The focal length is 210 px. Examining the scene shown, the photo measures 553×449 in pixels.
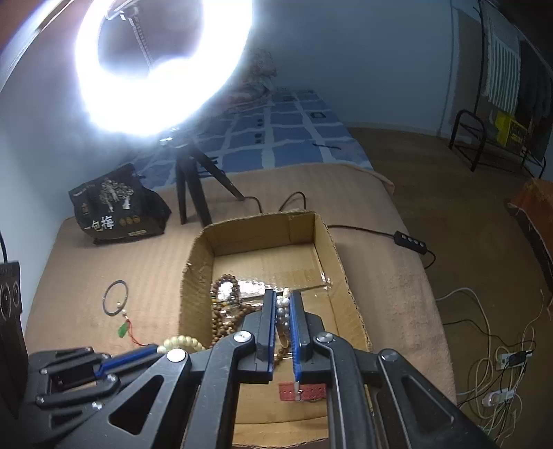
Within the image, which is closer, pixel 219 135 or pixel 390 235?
pixel 390 235

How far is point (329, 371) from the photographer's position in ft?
0.21

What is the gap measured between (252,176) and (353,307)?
358 millimetres

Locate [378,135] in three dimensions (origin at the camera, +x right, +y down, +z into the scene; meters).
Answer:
(0.723, -0.757, 1.279)

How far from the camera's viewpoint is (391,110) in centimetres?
123.9

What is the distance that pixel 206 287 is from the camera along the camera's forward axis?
0.884 feet

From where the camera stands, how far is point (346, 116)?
1.33 meters

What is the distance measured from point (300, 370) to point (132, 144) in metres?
1.22

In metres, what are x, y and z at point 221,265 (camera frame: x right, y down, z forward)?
(-0.083, 0.038, 0.304)

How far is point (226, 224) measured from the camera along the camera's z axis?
0.916 ft

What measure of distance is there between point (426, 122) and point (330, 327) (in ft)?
6.17

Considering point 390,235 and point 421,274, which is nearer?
point 421,274

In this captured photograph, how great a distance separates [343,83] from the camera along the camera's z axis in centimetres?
113.5

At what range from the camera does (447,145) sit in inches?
46.77

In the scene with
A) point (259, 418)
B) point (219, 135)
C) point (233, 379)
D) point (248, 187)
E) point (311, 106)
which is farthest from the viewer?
point (311, 106)

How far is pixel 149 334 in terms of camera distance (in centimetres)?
24.6

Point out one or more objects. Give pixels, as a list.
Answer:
- ring light [162, 65]

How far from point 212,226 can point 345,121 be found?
4.965 feet
